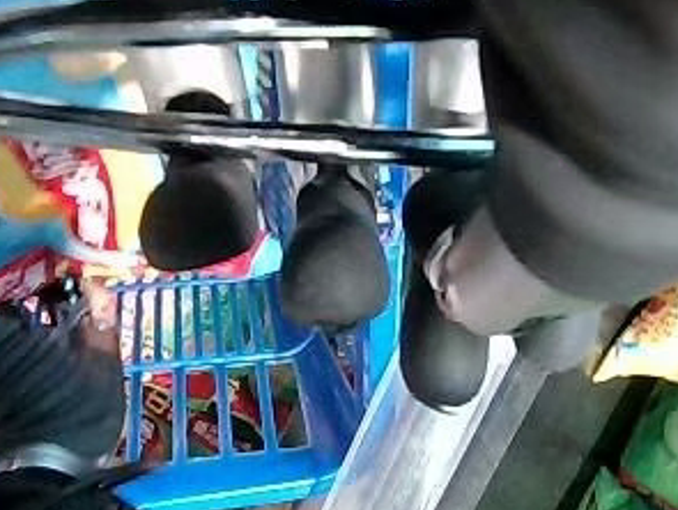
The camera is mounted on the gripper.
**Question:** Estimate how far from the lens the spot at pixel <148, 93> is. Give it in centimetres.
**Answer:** 12.1

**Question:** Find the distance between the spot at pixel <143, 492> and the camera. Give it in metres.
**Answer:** 0.310

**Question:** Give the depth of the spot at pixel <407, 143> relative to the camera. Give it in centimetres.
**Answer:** 12.3

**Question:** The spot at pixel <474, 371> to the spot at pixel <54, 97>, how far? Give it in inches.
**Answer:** 4.2

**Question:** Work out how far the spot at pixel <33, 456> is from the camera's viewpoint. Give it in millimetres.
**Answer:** 251

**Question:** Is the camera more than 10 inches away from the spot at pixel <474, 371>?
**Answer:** No.

